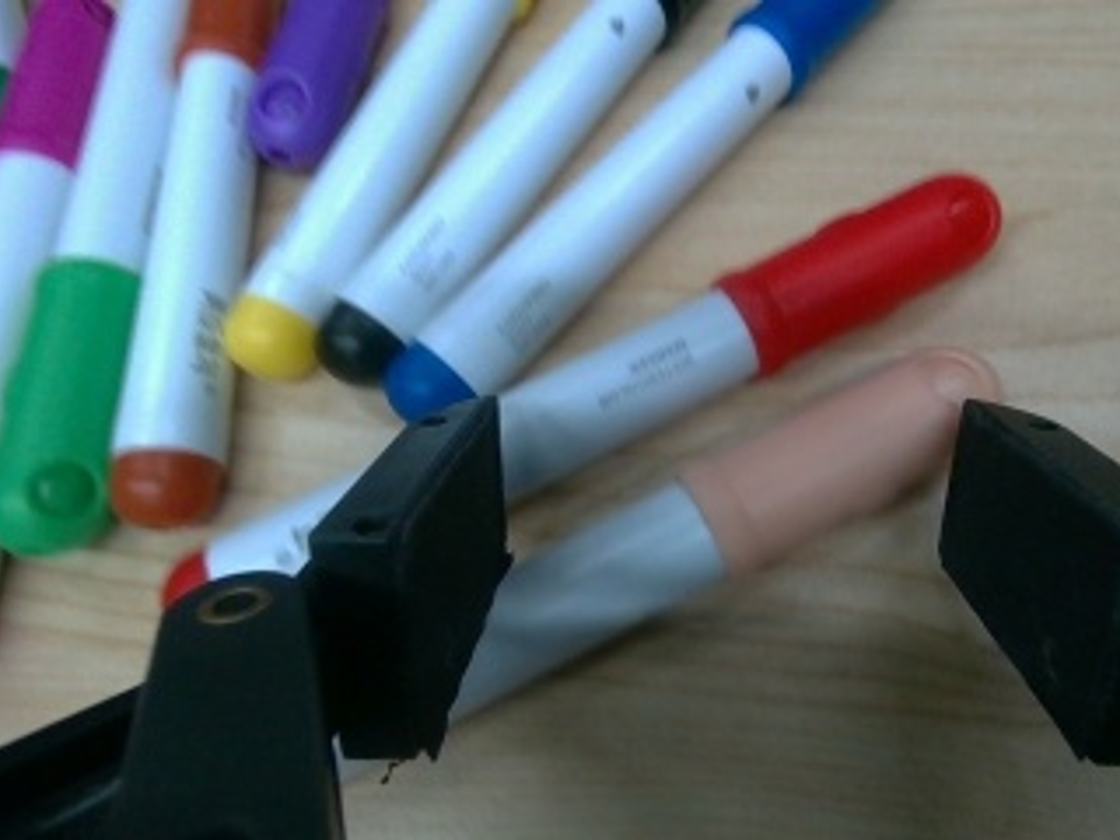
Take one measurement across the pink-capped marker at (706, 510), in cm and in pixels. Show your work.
Physical size: about 1.6 cm
Opposite edges: (686, 470), (737, 573)
Size in pixels = sqrt((737 - 686)^2 + (573 - 470)^2) = 115 px
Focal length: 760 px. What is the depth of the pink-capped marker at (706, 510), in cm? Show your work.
Depth = focal length * physical size / size in pixels = 760 * 1.6 / 115 = 10.6 cm
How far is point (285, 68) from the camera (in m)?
0.138
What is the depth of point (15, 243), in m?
0.129
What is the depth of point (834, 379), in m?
0.122
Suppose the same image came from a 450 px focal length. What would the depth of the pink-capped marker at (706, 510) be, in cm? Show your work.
Depth = focal length * physical size / size in pixels = 450 * 1.6 / 115 = 6.3 cm
